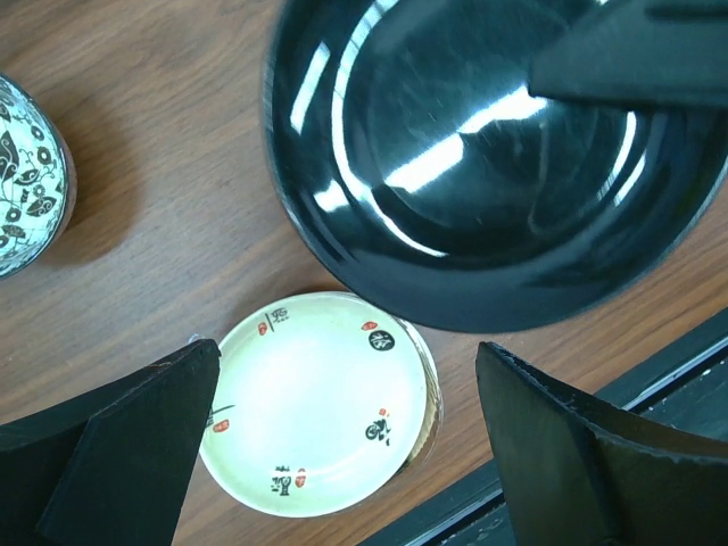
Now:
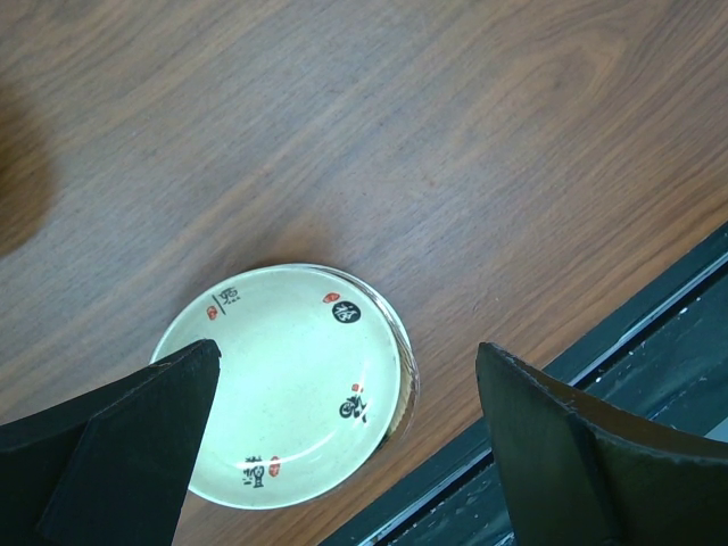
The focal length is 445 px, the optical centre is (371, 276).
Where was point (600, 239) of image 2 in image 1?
[625, 295]
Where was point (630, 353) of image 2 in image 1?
[650, 408]
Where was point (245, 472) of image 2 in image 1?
[273, 480]
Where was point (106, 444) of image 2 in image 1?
on the gripper
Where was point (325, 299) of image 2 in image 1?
[364, 327]
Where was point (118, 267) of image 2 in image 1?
[184, 280]
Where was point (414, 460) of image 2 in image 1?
[430, 489]
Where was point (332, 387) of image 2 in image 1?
[361, 409]
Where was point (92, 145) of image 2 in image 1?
[177, 172]
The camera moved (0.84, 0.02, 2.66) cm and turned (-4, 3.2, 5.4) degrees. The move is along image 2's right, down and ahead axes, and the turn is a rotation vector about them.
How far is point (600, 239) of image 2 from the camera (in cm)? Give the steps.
In image 1: (625, 295)
Lens distortion: small
Corrected for the turn = (625, 295) rotated by (4, -3.2, -5.4) degrees = (593, 242)
Parallax in x = 593 - 600 = -7 px, too small to triangulate
Estimated depth ≈ 33.0 cm
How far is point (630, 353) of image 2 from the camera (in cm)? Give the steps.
In image 1: (650, 408)
Lens distortion: small
Corrected for the turn = (650, 408) rotated by (4, -3.2, -5.4) degrees = (622, 347)
Parallax in x = 622 - 630 = -8 px, too small to triangulate
Estimated depth ≈ 35.2 cm
